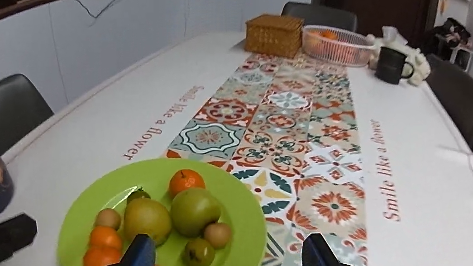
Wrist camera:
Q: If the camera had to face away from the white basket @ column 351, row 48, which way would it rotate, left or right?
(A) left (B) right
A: A
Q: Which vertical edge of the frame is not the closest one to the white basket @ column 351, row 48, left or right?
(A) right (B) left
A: B
